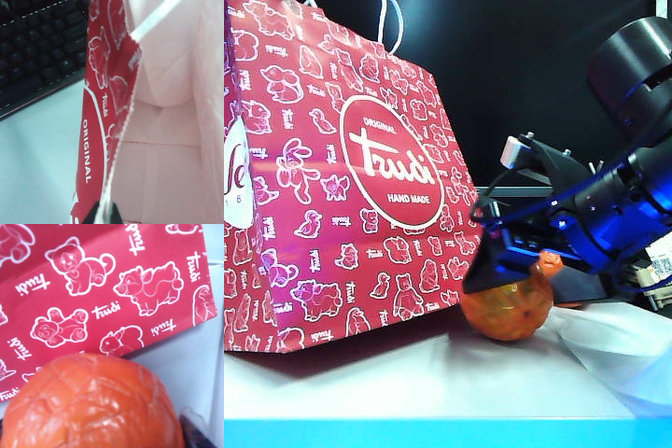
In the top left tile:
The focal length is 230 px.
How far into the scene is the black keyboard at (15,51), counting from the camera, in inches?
The depth is 12.9in.
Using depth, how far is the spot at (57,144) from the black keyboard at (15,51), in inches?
approx 5.4in
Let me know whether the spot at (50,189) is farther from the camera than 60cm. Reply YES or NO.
NO
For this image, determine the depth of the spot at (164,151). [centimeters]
Close to 27.6cm.
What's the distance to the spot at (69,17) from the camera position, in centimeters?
The camera is 35.3cm from the spot at (69,17).
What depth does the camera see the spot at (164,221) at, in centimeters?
About 25.2cm.
